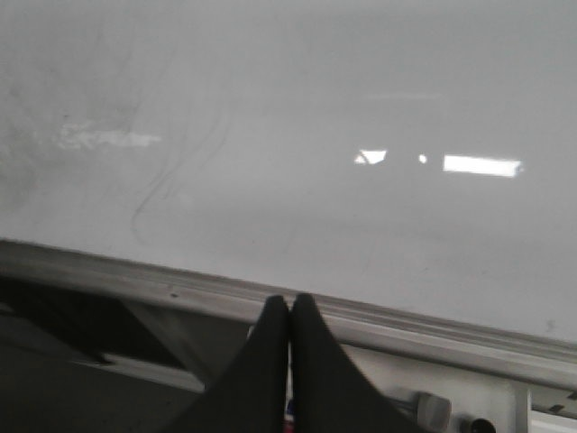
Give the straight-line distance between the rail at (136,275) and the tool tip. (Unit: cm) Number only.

13.0

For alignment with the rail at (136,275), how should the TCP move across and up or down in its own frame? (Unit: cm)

left 7.7, down 3.9

